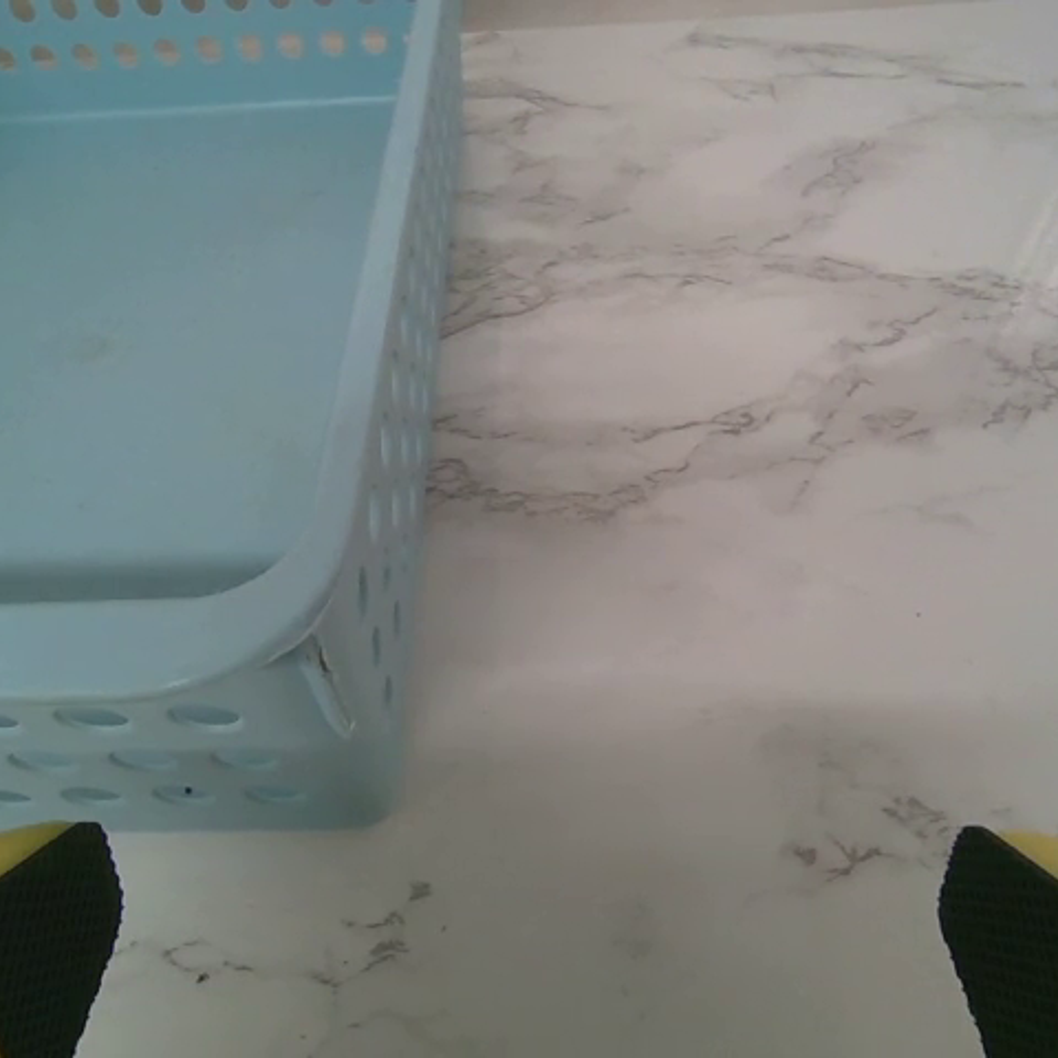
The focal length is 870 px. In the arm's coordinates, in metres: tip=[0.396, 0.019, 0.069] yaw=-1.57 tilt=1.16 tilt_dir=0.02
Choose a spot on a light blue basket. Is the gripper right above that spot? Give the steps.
Light blue basket: pixel (135, 236)
Spot straight below the gripper: (546, 995)
Offset right in the image ≈ -0.124 m
Offset up in the image ≈ 0.209 m
Image right, in the arm's axes = (cos(yaw), sin(yaw)) = (cos(-1.57), sin(-1.57)) = (0.001, -1.000)
Image up, in the arm's axes = (-sin(yaw), cos(yaw)) = (1.000, 0.001)
Move = offset right * image right + offset up * image up = -0.124 * (0.001, -1.000) + 0.209 * (1.000, 0.001) = (0.209, 0.124) m
Goal = tip + move = (0.396, 0.019) + (0.209, 0.124) = (0.605, 0.143) m
Length of the move = sqrt(0.209^2 + 0.124^2) = 0.243 m
Lined up (within 0.02 m)? 0.243 >= 0.02, so no
